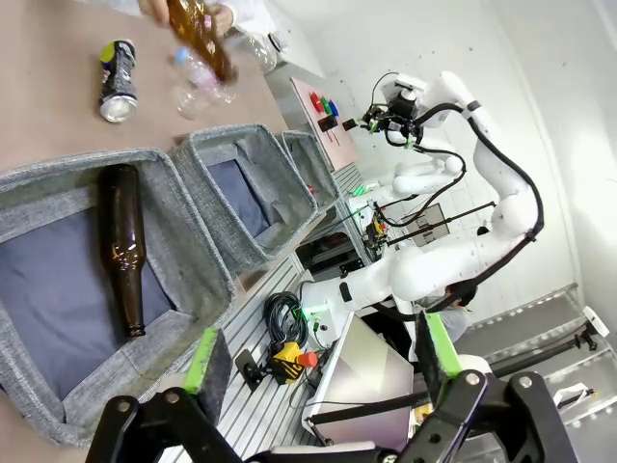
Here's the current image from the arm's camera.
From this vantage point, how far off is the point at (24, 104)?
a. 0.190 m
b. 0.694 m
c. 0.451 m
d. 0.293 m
d. 0.293 m
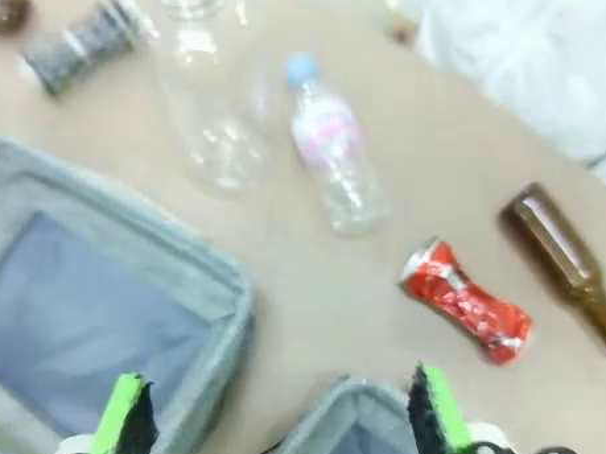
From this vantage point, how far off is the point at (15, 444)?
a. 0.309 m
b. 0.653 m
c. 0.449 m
a. 0.309 m
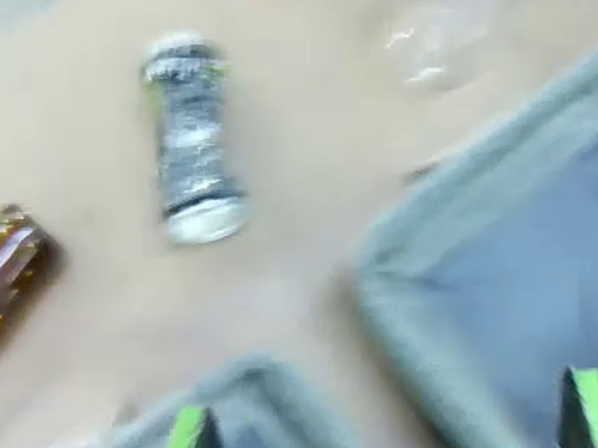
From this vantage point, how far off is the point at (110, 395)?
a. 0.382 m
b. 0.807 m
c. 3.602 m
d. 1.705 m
a. 0.382 m
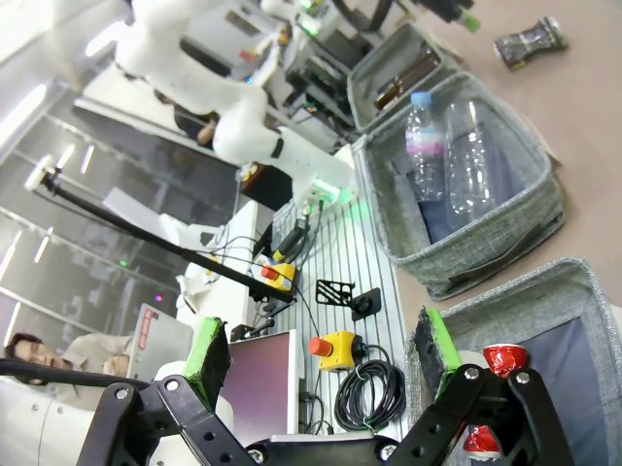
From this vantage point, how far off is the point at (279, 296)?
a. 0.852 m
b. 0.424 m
a. 0.852 m
